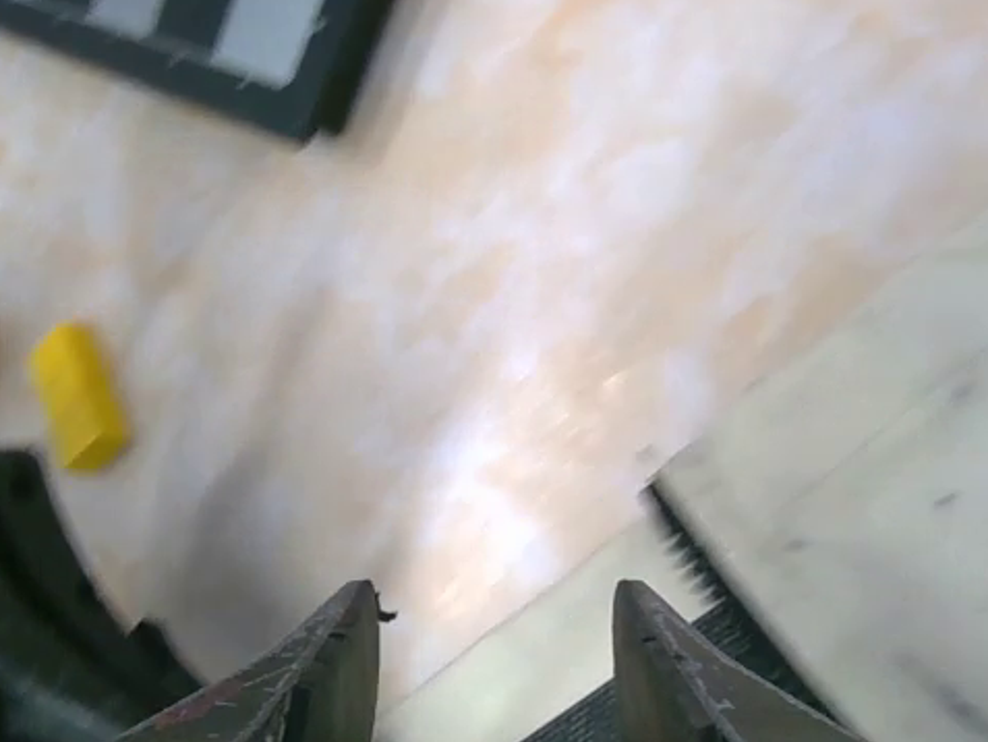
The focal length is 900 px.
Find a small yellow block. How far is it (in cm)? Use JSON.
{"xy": [71, 374], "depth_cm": 31.6}
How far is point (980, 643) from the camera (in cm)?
17.2
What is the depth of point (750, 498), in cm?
19.1
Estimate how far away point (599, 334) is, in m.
0.227
